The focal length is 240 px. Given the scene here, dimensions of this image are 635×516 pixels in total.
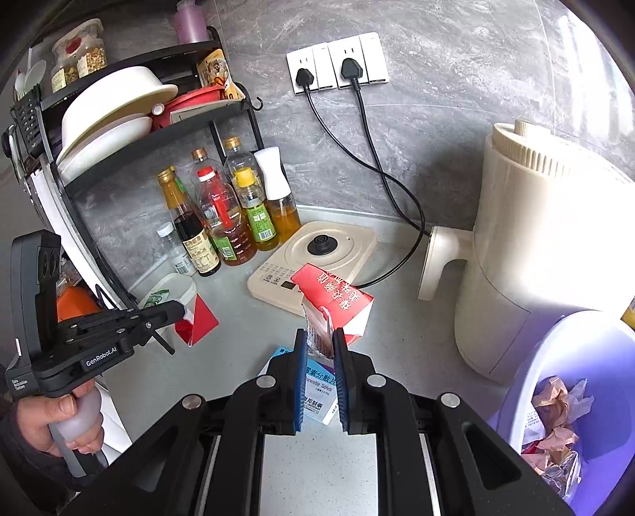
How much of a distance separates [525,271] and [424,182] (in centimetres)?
27.4

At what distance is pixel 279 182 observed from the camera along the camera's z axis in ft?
1.51

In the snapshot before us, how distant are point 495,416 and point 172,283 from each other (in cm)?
62.7

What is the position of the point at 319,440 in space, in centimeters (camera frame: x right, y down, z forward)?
(0.2, 18.9, 22.7)

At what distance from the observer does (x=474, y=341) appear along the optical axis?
0.720 feet

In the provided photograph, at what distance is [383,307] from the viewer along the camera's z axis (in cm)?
35.5

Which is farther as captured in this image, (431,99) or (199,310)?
(431,99)

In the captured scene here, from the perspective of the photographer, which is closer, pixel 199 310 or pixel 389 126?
pixel 199 310

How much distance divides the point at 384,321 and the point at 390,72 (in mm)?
378

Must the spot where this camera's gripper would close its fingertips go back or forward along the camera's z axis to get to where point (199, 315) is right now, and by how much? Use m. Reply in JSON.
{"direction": "forward", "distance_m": 0.066}

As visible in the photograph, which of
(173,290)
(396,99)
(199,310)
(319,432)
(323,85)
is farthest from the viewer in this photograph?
(173,290)

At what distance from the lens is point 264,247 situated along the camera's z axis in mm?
530

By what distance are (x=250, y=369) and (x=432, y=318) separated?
270 millimetres

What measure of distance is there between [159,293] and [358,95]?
534 millimetres

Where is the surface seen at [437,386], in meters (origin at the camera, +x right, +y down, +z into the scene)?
(0.144, 0.137, 0.243)

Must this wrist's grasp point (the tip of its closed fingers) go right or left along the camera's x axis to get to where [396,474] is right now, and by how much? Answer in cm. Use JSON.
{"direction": "right", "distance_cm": 1.7}

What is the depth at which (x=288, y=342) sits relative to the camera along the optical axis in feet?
1.12

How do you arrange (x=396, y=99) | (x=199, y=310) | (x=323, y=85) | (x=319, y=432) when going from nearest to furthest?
1. (x=199, y=310)
2. (x=319, y=432)
3. (x=396, y=99)
4. (x=323, y=85)

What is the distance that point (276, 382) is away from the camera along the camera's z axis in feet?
0.24

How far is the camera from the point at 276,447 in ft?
0.74

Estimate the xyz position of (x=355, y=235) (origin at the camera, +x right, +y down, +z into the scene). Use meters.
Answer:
(0.072, -0.070, 0.460)

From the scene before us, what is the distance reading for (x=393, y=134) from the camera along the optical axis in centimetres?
33.5

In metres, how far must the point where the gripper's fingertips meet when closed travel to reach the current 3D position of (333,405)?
0.16

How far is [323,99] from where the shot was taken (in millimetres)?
350

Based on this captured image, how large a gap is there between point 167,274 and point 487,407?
66.4 centimetres

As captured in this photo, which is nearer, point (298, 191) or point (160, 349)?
point (160, 349)

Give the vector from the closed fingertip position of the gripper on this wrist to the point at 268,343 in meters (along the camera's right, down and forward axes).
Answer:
(-0.073, 0.069, 0.218)
